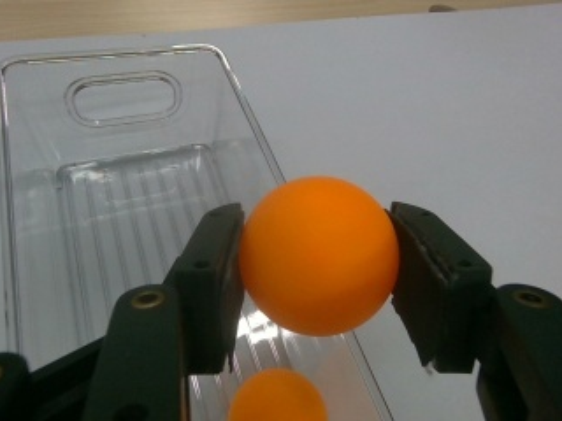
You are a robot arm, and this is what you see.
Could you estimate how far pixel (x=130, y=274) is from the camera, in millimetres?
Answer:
Roughly 198 mm.
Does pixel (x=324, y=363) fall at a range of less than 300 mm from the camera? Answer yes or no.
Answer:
Yes.
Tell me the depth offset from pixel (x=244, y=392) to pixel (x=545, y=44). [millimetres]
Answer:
Around 256 mm, I think.
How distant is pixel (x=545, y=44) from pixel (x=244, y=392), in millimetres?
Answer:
The distance is about 471 mm.
